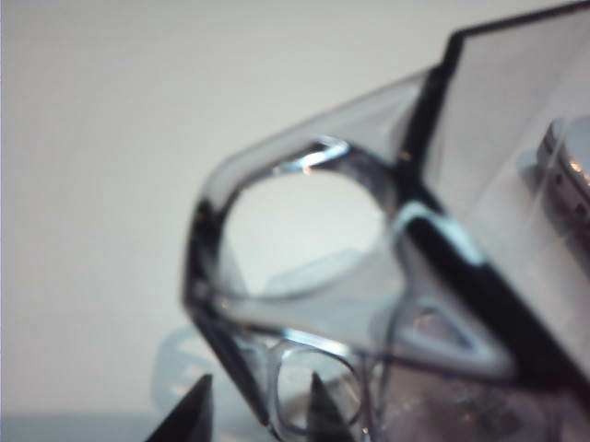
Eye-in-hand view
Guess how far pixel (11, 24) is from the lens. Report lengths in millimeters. 252 mm.
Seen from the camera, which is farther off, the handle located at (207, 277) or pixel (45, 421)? The handle located at (207, 277).
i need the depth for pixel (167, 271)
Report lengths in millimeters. 154 mm.
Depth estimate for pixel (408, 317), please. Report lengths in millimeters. 146 mm.
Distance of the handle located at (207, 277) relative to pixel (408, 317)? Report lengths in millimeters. 73 mm.
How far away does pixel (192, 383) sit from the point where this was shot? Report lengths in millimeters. 131 mm.
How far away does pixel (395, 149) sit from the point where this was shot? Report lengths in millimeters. 195 mm.
